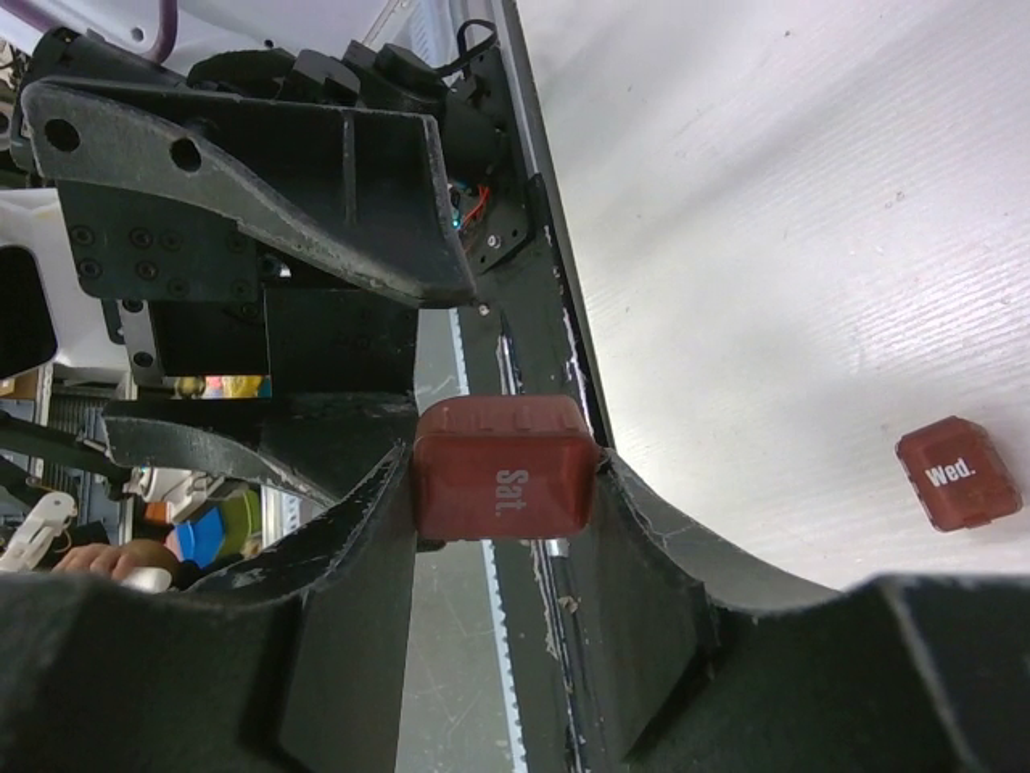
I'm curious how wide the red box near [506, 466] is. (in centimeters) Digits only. 3.8
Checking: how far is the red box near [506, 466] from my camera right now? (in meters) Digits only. 0.129
